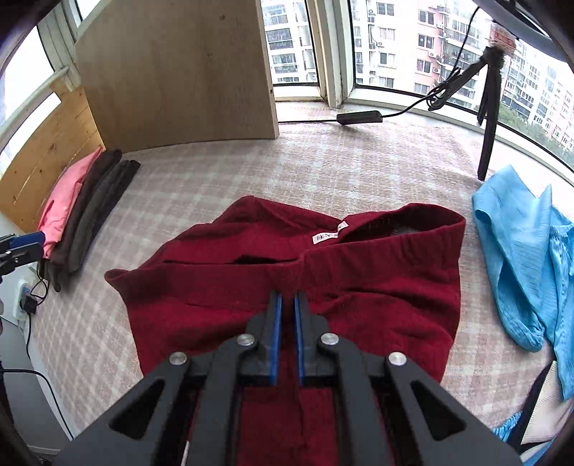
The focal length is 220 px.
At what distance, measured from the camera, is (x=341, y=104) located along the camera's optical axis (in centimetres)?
33.9

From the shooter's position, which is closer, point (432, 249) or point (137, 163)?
point (432, 249)

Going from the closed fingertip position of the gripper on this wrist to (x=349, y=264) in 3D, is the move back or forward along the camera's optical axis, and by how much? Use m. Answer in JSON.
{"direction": "forward", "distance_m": 0.024}

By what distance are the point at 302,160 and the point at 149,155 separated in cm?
35.0

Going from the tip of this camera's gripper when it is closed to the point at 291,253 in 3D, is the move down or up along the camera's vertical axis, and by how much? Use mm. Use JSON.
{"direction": "up", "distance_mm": 23}

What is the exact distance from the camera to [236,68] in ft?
0.772

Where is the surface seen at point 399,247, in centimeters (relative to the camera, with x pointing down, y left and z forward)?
(0.7, -8.4, 15.1)

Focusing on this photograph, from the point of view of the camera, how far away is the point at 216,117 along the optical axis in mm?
308

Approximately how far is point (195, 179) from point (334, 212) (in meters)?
0.210

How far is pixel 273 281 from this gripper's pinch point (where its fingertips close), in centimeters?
2.0

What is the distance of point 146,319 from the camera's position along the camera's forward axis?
154 millimetres

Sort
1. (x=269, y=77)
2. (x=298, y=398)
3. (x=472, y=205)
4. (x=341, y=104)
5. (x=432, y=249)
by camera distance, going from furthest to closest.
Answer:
(x=341, y=104)
(x=269, y=77)
(x=472, y=205)
(x=432, y=249)
(x=298, y=398)

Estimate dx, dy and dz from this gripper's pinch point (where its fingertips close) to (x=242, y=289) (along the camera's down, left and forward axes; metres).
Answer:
(-0.001, 0.033, 0.021)

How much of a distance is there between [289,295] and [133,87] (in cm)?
49.1

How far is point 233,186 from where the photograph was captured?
27.4cm

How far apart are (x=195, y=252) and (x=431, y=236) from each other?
21.0 centimetres

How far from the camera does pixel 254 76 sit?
9.47 inches

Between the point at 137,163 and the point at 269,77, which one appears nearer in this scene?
the point at 269,77

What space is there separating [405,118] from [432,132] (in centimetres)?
5.4

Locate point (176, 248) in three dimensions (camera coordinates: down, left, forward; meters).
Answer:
(0.010, 0.113, 0.204)

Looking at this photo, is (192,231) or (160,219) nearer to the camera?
(192,231)

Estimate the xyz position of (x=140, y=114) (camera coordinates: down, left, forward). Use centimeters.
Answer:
(-26.5, 31.5, 33.6)

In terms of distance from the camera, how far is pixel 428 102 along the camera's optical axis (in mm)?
204

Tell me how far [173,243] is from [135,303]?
7.5 cm

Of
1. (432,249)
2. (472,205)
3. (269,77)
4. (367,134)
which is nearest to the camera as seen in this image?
(432,249)

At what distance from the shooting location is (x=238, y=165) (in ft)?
0.968

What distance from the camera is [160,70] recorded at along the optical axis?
0.250 metres
